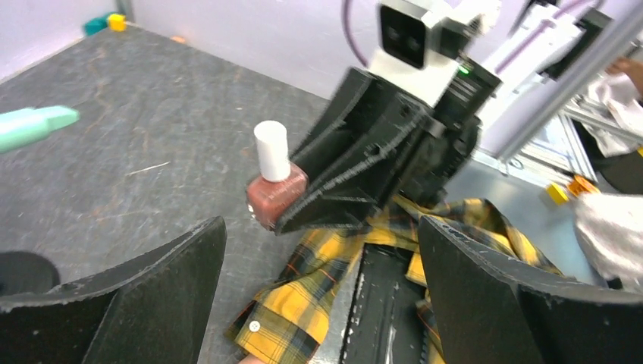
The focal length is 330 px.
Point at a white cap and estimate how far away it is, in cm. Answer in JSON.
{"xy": [271, 136], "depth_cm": 16.4}
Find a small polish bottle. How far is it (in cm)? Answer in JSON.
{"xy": [277, 187], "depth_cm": 18.8}
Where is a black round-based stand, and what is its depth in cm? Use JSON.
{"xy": [29, 276], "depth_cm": 39.4}
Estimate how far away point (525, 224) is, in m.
0.710
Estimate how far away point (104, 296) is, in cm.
6.7
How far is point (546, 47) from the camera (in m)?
0.368
